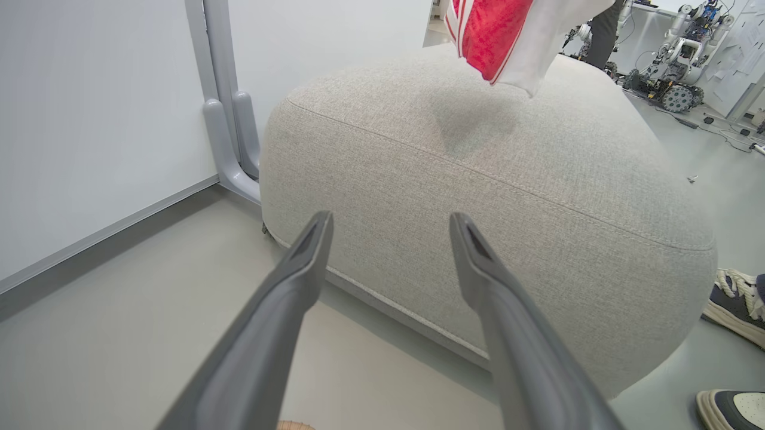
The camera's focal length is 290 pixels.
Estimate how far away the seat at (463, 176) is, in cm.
31.0
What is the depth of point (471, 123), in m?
0.322
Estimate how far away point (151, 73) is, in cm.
43.3
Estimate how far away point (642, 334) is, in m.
0.262
